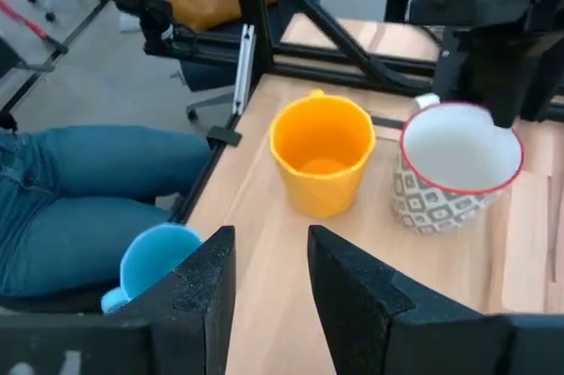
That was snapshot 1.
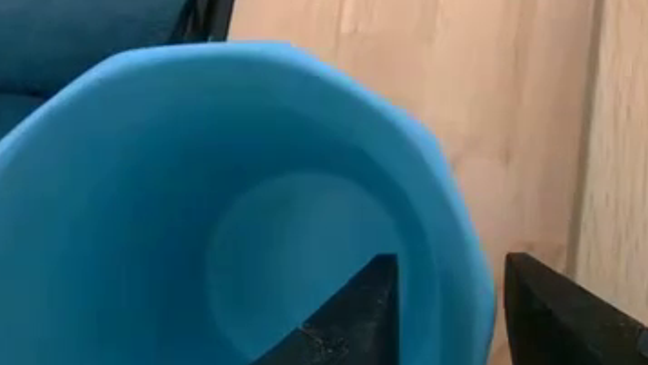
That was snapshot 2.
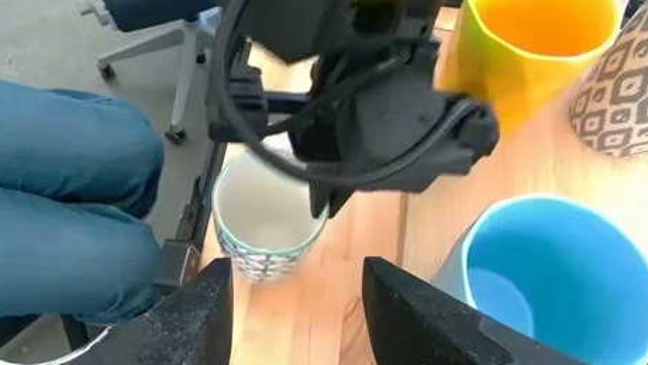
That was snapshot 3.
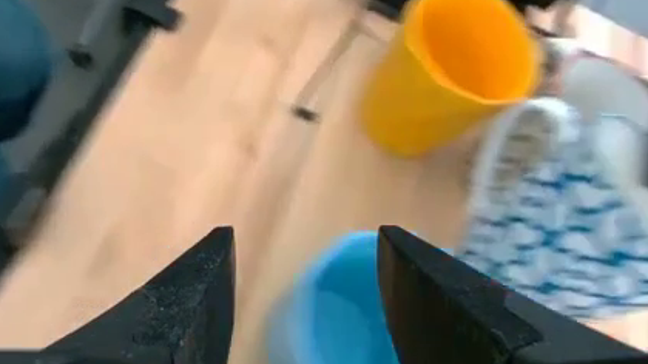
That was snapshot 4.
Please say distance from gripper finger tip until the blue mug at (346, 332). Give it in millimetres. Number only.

210

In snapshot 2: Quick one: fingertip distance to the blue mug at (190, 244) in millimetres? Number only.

79

